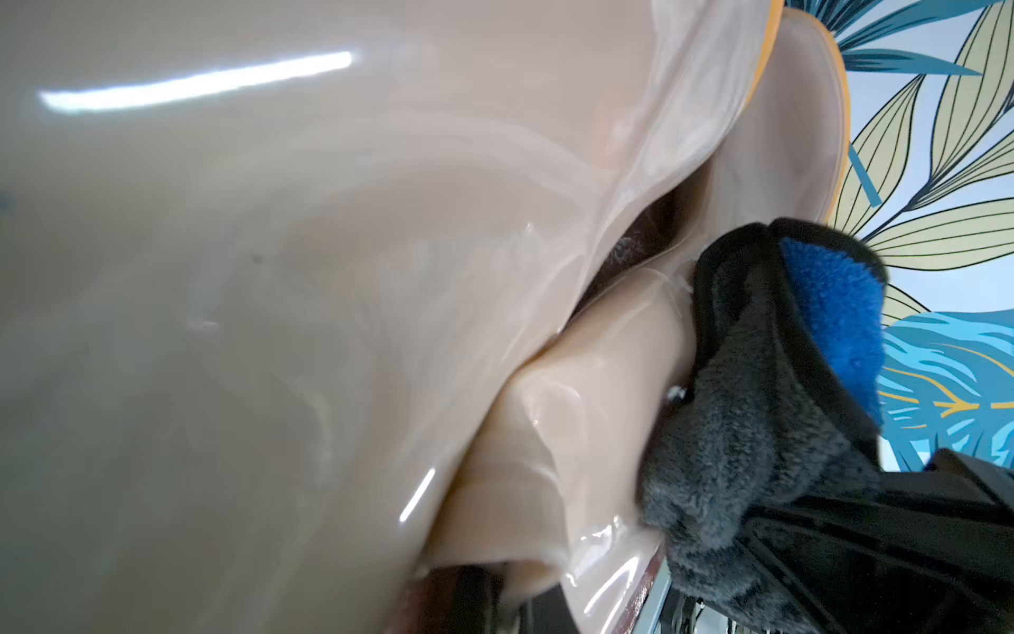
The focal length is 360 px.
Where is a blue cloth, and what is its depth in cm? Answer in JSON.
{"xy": [839, 294], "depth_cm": 11.8}
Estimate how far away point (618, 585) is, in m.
0.139
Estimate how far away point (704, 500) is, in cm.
11.9
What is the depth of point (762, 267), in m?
0.129
